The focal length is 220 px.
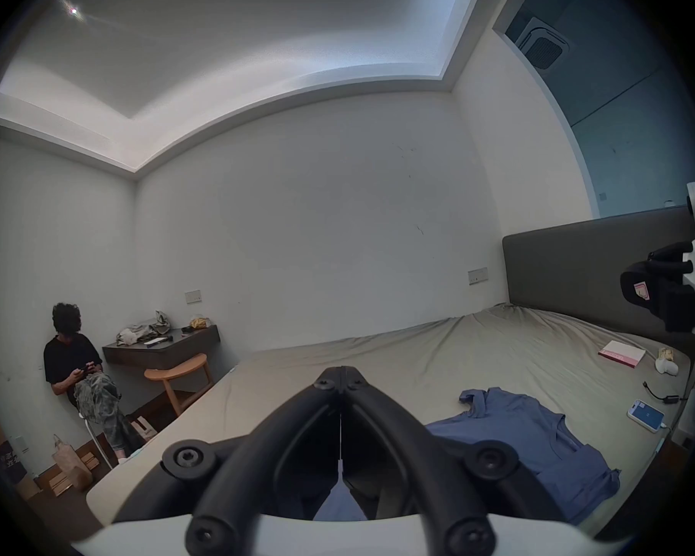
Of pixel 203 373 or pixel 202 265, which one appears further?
pixel 202 265

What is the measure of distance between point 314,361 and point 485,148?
193.3 cm

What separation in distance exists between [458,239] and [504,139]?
81.7 centimetres

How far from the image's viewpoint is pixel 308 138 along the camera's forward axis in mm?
1394

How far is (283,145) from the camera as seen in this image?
140.3cm

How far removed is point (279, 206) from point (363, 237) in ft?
2.06

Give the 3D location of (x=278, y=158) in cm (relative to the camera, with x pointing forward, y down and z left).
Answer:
(140.9, -89.3, 51.2)

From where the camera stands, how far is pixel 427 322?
56.77 inches

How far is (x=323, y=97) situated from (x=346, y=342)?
187.0 cm

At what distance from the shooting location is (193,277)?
1474 millimetres

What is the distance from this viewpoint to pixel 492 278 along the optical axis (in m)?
1.41

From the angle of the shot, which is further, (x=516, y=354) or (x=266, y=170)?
(x=266, y=170)

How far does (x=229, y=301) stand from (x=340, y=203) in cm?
109.0

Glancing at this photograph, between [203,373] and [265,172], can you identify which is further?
[265,172]

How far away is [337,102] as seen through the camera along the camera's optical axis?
137.0 centimetres

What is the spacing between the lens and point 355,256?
1431mm

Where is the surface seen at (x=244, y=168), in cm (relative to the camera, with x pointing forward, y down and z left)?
(142.0, -84.7, 79.6)

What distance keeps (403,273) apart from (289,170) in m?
1.09

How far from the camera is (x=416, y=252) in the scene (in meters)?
1.42

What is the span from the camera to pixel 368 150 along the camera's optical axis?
1.39 m

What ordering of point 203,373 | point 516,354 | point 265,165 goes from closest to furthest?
point 516,354, point 203,373, point 265,165

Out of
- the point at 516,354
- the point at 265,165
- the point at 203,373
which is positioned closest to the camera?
the point at 516,354

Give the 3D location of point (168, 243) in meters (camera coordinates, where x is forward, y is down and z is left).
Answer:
(1.468, -0.299, 1.571)
